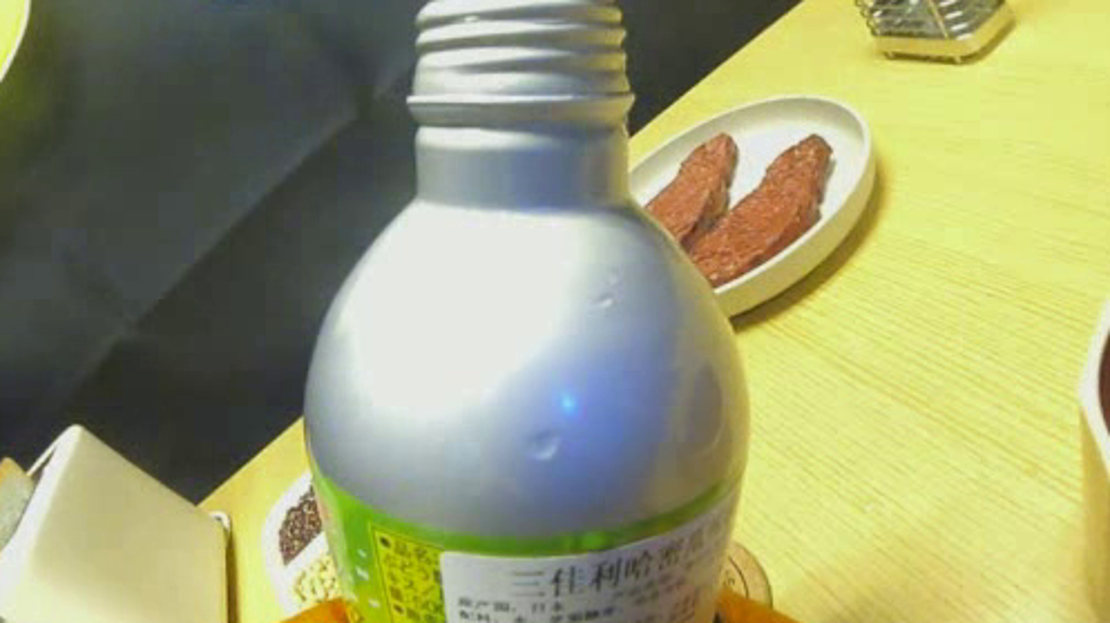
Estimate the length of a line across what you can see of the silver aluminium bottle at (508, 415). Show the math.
Real span ≈ 5.7 cm
Endpoints: (311, 458), (739, 366)
Span in pixels = √((739 − 311)² + (458 − 366)²) = 438 px
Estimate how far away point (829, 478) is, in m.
0.261
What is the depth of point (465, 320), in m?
0.082
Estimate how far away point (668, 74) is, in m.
0.695
